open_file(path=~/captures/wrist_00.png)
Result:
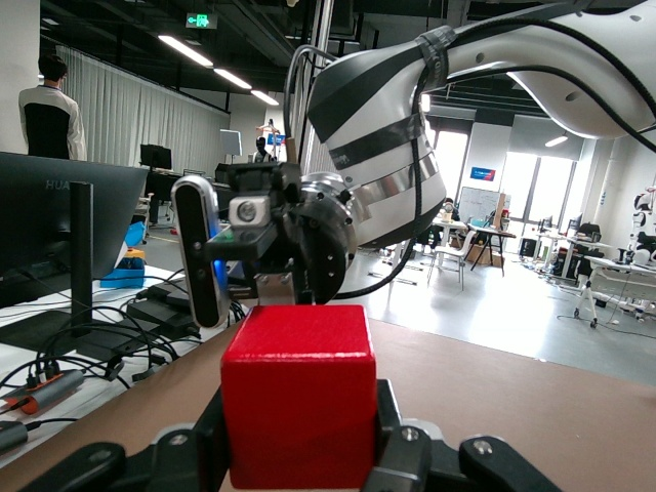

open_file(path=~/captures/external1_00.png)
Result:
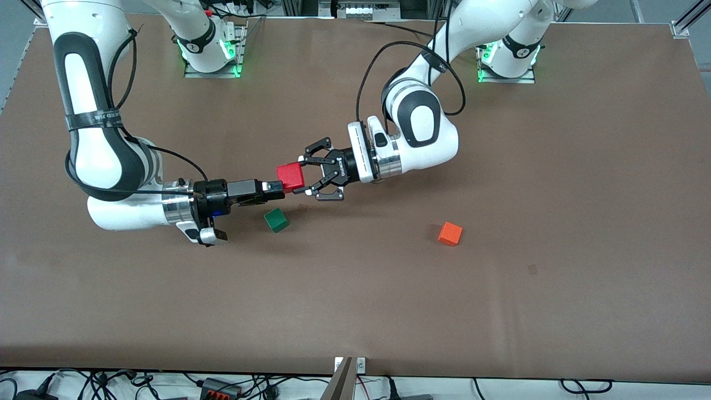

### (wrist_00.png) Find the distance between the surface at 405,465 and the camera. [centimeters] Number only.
10.0

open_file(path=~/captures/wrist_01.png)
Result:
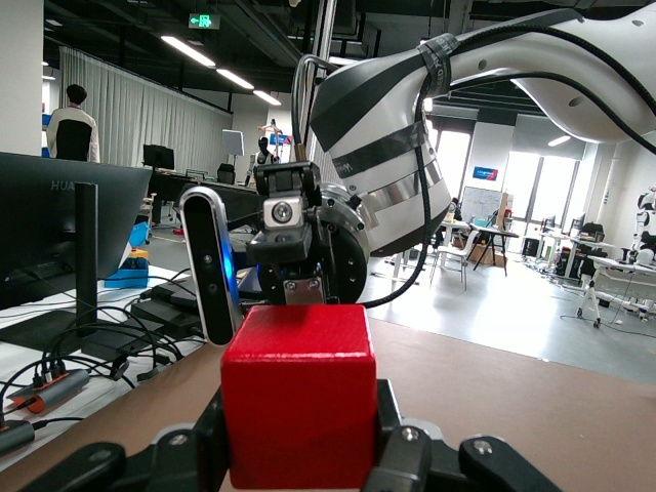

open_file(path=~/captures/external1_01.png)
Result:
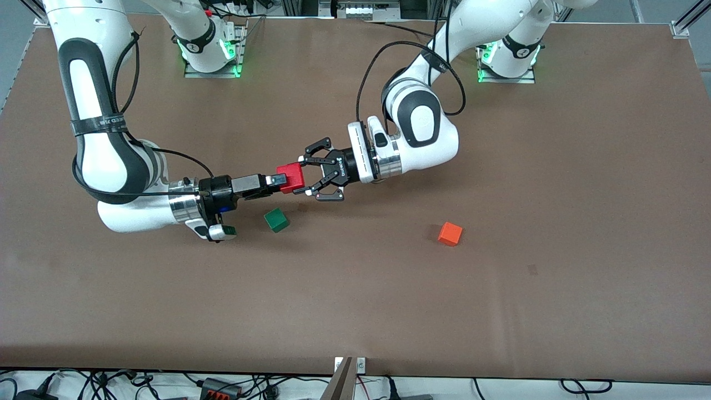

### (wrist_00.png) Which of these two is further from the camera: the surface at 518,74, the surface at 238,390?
surface at 518,74

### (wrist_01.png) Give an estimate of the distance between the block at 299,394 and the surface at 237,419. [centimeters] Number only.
2.2

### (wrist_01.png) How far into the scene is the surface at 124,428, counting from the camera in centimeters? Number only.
59.4

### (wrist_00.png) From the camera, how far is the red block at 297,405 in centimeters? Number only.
12.5

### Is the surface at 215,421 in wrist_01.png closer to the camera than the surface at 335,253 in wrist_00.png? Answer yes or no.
yes

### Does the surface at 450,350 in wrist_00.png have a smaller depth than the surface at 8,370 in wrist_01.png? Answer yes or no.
no

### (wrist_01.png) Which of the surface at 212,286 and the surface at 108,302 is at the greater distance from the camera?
surface at 108,302

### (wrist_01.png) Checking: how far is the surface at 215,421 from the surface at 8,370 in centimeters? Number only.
79.2

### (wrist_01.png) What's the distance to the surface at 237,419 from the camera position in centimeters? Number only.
12.7

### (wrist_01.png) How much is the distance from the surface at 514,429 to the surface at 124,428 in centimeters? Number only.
69.5

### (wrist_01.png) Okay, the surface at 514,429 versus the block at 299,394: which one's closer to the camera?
block at 299,394

